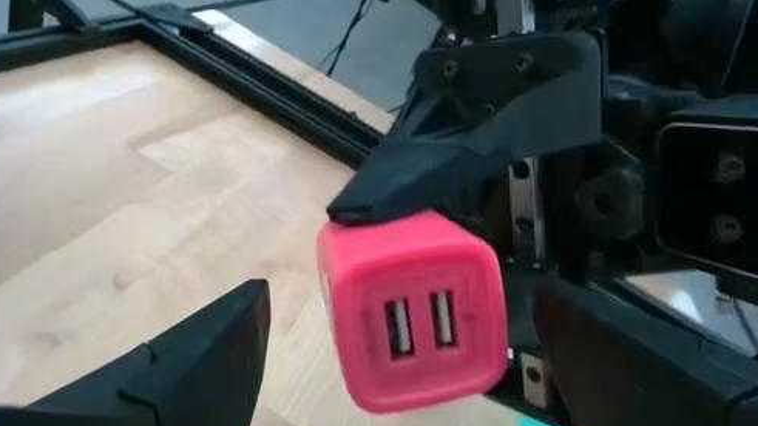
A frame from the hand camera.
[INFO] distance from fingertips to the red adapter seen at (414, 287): 1.6 centimetres
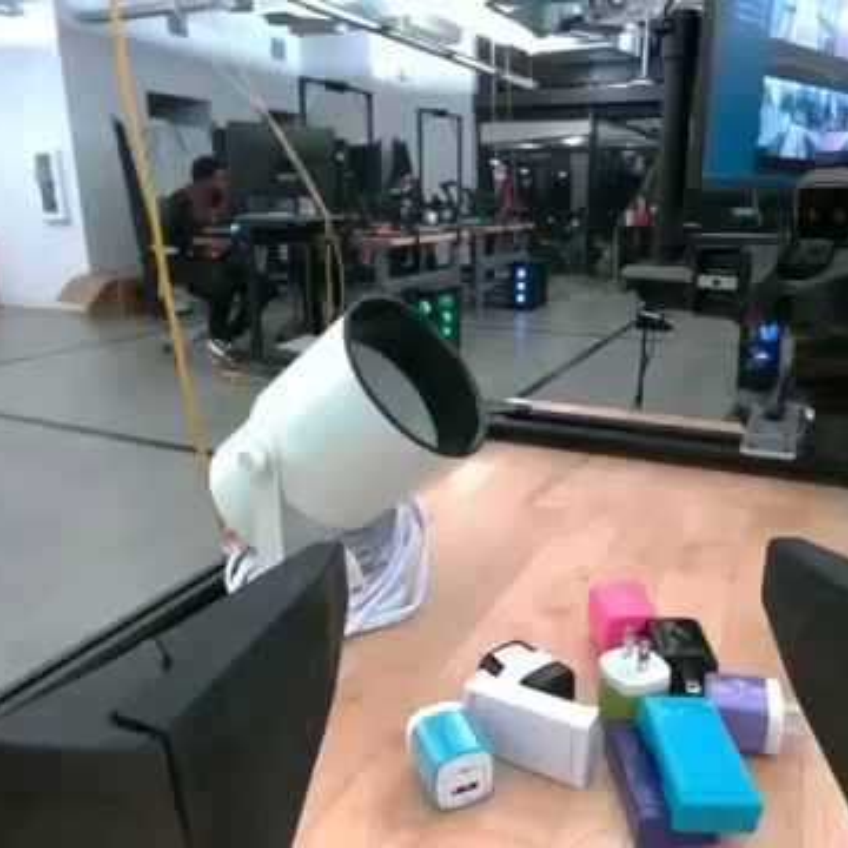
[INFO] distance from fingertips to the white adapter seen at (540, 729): 26.1 centimetres
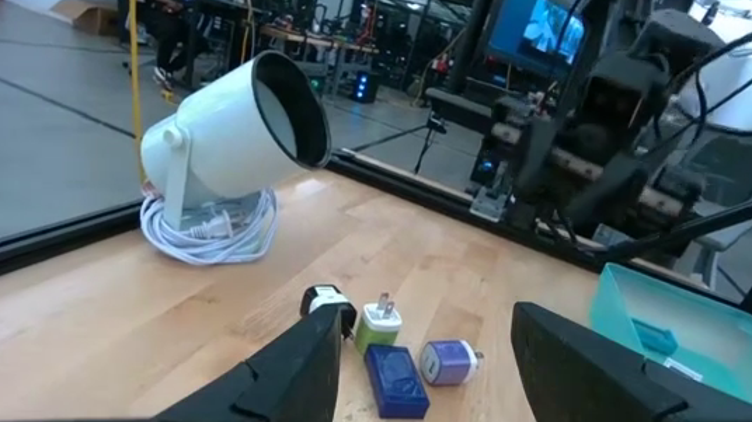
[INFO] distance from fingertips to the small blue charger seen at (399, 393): 23.0 centimetres
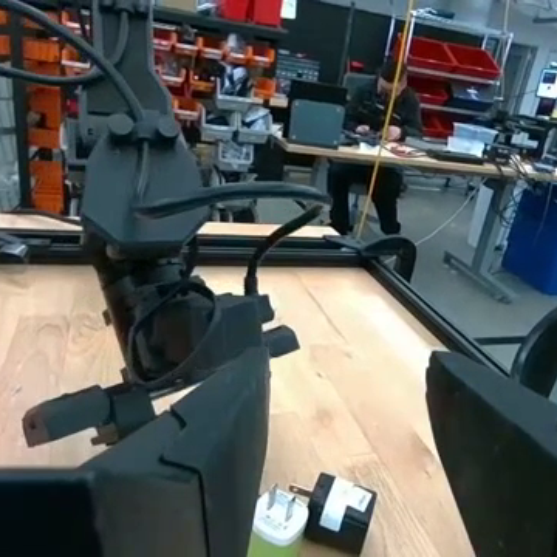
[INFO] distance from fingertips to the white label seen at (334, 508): 22.0 centimetres
